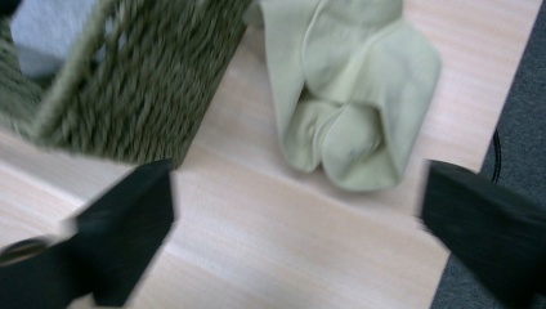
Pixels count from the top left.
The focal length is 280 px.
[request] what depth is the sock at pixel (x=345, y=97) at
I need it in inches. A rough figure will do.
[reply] Its depth is about 8 inches.
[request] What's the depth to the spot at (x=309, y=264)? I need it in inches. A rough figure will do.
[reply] Roughly 8 inches from the viewpoint.
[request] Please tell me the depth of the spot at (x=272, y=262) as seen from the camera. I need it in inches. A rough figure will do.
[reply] Roughly 8 inches.
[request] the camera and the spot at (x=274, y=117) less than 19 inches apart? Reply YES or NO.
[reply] YES
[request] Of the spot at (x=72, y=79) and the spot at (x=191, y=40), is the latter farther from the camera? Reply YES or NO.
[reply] YES
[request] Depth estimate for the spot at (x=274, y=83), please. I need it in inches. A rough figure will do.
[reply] Approximately 7 inches.
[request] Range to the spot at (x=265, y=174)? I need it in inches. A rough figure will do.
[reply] Depth: 8 inches.
